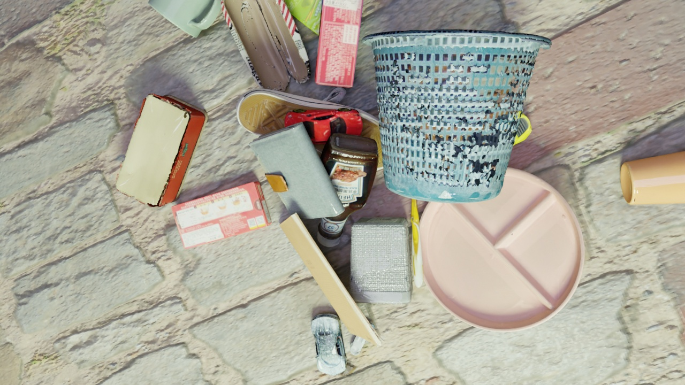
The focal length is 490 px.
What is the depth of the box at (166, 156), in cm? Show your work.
Endpoints: (179, 99), (140, 202)
Physical size ≈ 17.4 cm
Size in the image = √((179 − 140)² + (202 − 99)²) = 110 px
Depth = focal length × physical size ÷ size in the image = 490 × 17.4 ÷ 110 = 77.5 cm
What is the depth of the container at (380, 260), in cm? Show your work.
Endpoints: (380, 218), (380, 303)
Physical size ≈ 12.7 cm
Size in the image = 303 − 218 = 85 px
Depth = focal length × physical size ÷ size in the image = 490 × 12.7 ÷ 85 = 73.2 cm
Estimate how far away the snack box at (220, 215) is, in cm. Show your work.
Endpoints: (177, 229), (266, 202)
Physical size ≈ 15.0 cm
Size in the image = √((266 − 177)² + (229 − 202)²) = 93 px
Depth = focal length × physical size ÷ size in the image = 490 × 15.0 ÷ 93 = 79.0 cm
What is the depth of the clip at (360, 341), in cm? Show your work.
Endpoints: (370, 321), (351, 354)
Physical size ≈ 6.1 cm
Size in the image = √((370 − 351)² + (354 − 321)²) = 38 px
Depth = focal length × physical size ÷ size in the image = 490 × 6.1 ÷ 38 = 78.7 cm
